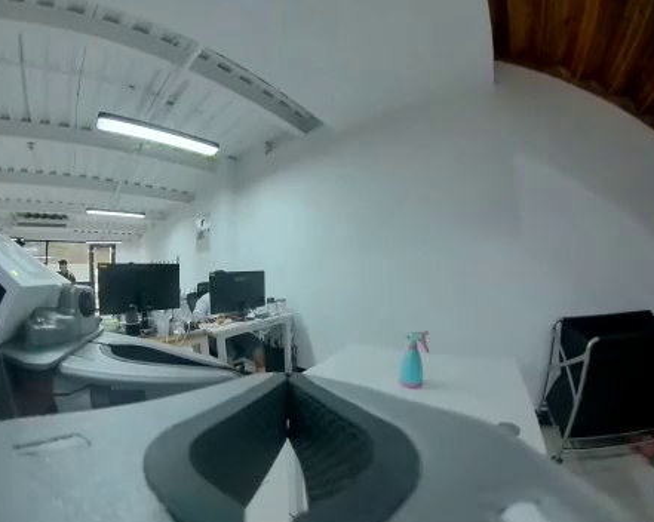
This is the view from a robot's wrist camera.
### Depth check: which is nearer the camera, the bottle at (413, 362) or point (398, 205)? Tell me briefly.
The bottle at (413, 362).

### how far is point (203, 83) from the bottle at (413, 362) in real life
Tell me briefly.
They're about 7.4 feet apart.

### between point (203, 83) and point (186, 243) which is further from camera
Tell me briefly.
The farther one is point (186, 243).

